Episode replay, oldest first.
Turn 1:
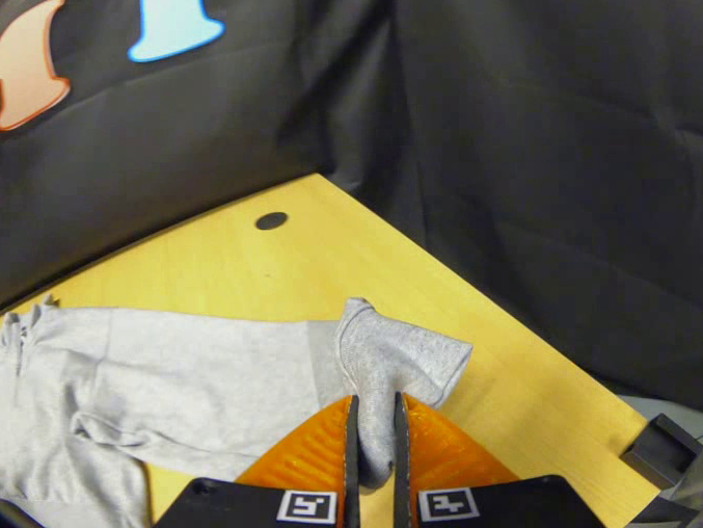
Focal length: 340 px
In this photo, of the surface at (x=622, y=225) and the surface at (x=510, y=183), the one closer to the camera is the surface at (x=622, y=225).
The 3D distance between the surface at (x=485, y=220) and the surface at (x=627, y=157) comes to 30.7 cm.
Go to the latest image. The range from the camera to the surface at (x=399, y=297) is 32.8 cm.
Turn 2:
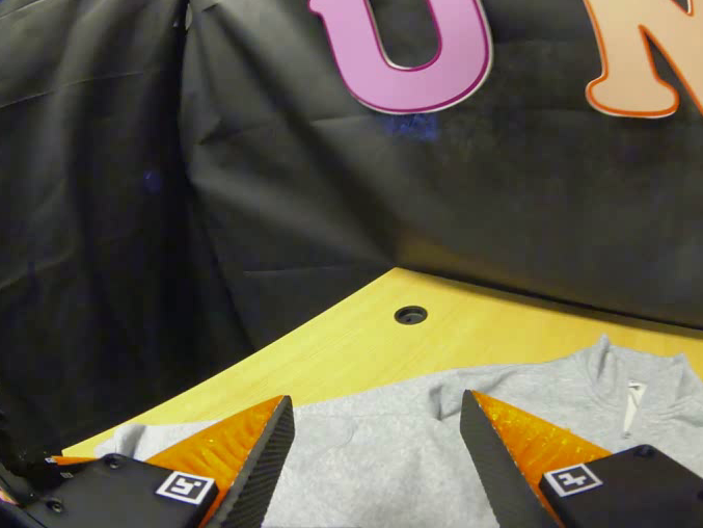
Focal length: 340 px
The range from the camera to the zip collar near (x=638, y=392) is 23.5 cm.
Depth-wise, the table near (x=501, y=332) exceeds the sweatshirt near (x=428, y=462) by 16.4 cm.
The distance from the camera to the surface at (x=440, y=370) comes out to 37.3 cm.
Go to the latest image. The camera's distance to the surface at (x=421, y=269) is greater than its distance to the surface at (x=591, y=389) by 34.2 cm.
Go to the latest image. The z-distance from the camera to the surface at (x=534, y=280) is 44.4 cm.
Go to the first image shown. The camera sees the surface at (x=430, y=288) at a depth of 33.3 cm.
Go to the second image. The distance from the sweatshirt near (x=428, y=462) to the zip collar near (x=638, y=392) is 24.8 cm.
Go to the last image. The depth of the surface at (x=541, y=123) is 33.1 cm.
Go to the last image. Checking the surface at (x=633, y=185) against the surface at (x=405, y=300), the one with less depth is the surface at (x=633, y=185).
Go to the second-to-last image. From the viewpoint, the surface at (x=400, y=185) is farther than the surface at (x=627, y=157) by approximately 34.2 cm.
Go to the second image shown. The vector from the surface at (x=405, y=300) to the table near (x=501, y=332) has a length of 17.1 cm.
